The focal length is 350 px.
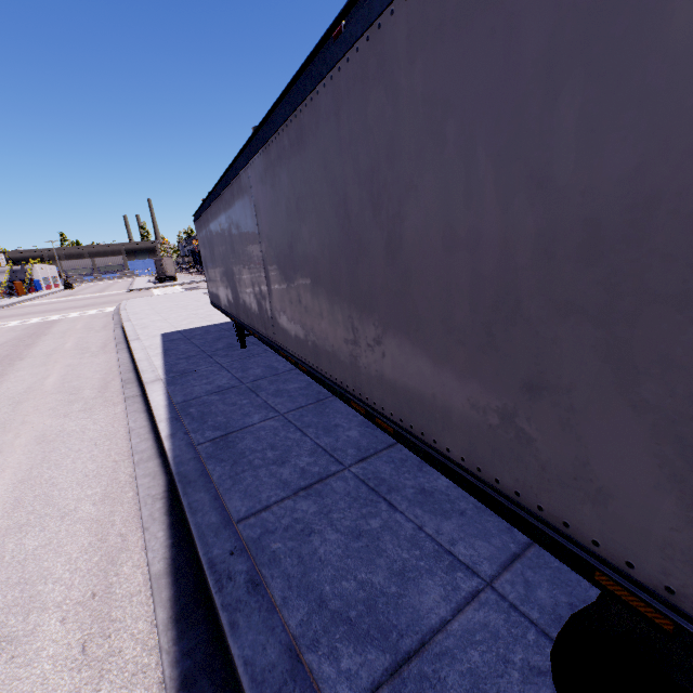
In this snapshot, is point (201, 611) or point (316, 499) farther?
point (316, 499)

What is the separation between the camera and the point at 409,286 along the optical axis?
2.14 m

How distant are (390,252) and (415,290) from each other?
329 millimetres

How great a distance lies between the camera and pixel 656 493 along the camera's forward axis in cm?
119

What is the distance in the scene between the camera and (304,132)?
2.94m

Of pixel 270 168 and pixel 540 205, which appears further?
pixel 270 168

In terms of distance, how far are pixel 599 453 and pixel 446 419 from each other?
2.79 feet

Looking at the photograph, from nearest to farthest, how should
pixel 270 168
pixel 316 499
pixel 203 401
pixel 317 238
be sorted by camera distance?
pixel 317 238
pixel 316 499
pixel 270 168
pixel 203 401

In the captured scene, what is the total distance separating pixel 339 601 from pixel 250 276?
4768mm

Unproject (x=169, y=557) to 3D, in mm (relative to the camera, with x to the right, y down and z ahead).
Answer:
(-1603, 1907, 3137)

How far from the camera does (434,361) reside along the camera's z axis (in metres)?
2.08

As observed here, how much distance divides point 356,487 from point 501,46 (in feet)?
11.2

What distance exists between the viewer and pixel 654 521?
1.22 m

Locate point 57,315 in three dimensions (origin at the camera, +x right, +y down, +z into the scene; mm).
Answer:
(-20001, -2139, 24016)

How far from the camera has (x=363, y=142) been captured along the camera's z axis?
2244 millimetres

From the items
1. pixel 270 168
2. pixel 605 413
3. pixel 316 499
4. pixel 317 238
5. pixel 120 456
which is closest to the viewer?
pixel 605 413

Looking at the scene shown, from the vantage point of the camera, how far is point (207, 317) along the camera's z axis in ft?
48.9

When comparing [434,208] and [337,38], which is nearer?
[434,208]

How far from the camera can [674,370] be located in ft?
3.54

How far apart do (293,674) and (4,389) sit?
10769mm

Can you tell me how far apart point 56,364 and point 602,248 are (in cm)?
1371

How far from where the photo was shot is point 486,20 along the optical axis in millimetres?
1361

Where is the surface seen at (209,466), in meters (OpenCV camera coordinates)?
(-1.63, 1.42, 4.12)
